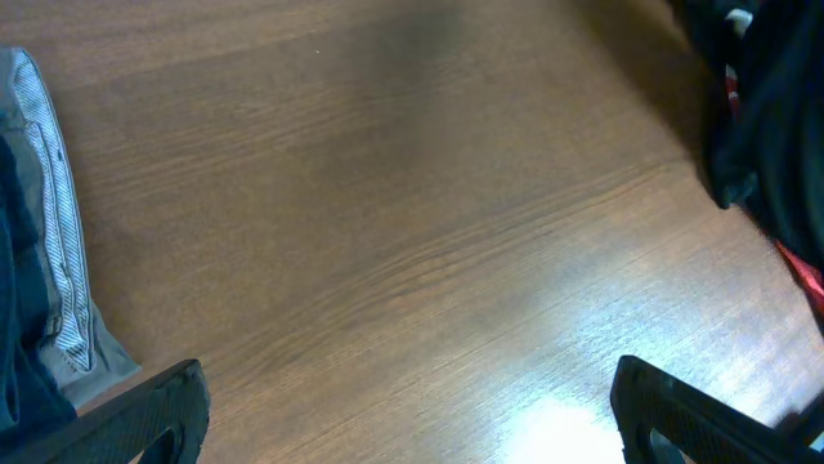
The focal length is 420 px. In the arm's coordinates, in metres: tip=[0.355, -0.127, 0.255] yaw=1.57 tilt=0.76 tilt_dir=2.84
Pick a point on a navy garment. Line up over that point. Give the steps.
Navy garment: pixel (35, 410)
Where the gripper would land: (323, 353)
Gap right in the picture: about -0.164 m
Gap up in the picture: about -0.031 m
Picture right, in the arm's axes = (cos(yaw), sin(yaw)) = (cos(1.57), sin(1.57)) = (0.001, 1.000)
Picture up, in the arm's axes = (-sin(yaw), cos(yaw)) = (-1.000, 0.001)
Move = gap right * picture right + gap up * picture up = -0.164 * (0.001, 1.000) + (-0.031) * (-1.000, 0.001) = (0.031, -0.164) m
Target = tip + move = (0.355, -0.127) + (0.031, -0.164) = (0.386, -0.291) m
Length of the move = sqrt(0.031^2 + (-0.164)^2) = 0.167 m
Lined up before moving (within 0.02 m)? 0.167 >= 0.02, so no
